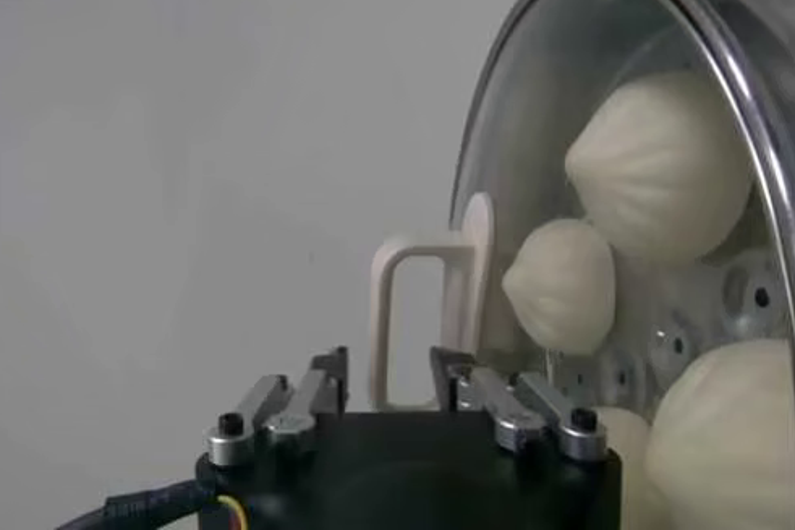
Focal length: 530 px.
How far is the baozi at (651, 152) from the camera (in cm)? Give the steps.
Actual size ≈ 7.6 cm
Edges: (621, 85), (700, 258)
Size in pixels = √((700 - 621)² + (258 - 85)²) = 190 px
Distance from the camera = focal length × actual size / size in pixels = 530 × 7.6 / 190 = 21.2 cm
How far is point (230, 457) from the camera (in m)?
0.122
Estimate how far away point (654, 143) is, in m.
0.200
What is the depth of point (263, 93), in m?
0.530
